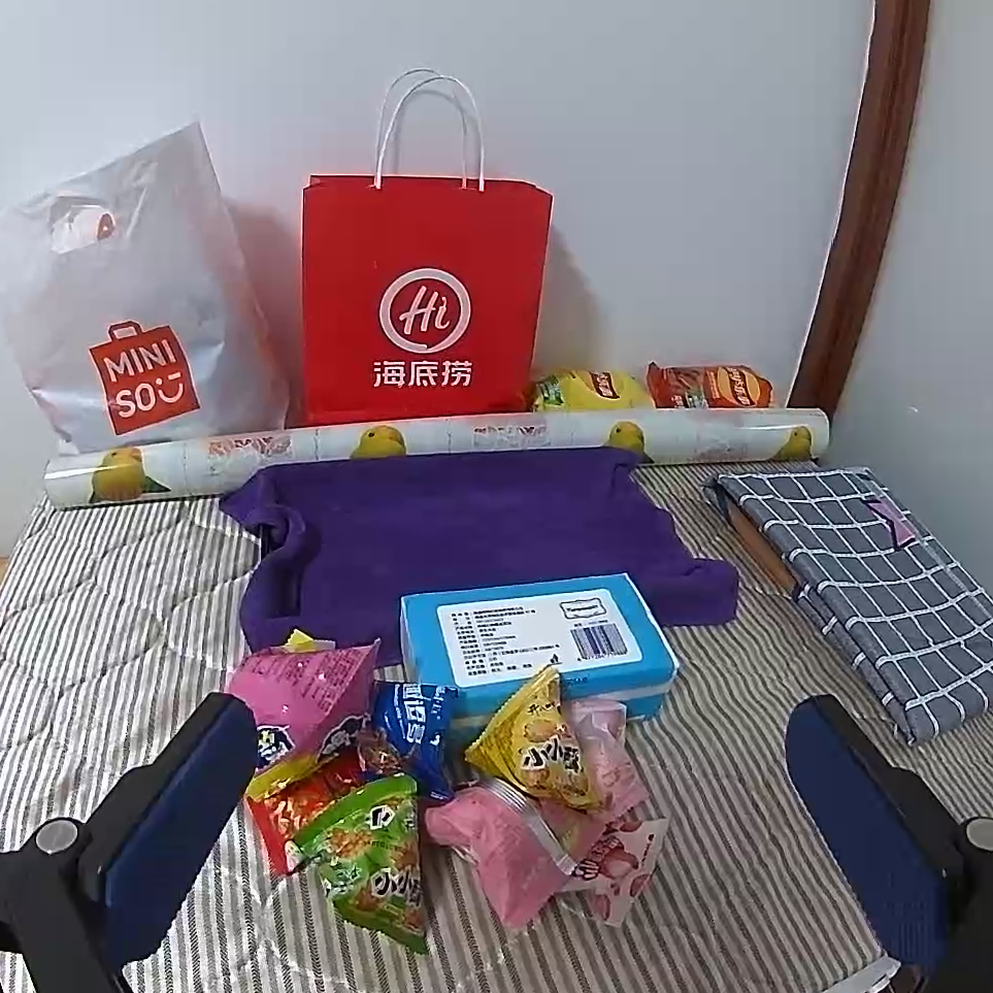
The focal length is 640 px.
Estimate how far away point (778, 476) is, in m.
0.637
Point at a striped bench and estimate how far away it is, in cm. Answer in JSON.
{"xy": [102, 628], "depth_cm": 39.9}
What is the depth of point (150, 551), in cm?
47.4
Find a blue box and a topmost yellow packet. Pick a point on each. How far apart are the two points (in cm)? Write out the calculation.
Blue box: pixel (535, 643), depth ~ 37.1 cm
Topmost yellow packet: pixel (540, 741), depth ~ 30.3 cm
Offset across the image ~ 3.7 cm
Depth offset = 37.1 - 30.3 = 6.8 cm
Straight-line distance = sqrt(offset across the image**2 + depth offset**2) = sqrt(3.7**2 + 6.8**2) = 7.7 cm
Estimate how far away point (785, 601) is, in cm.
52.3
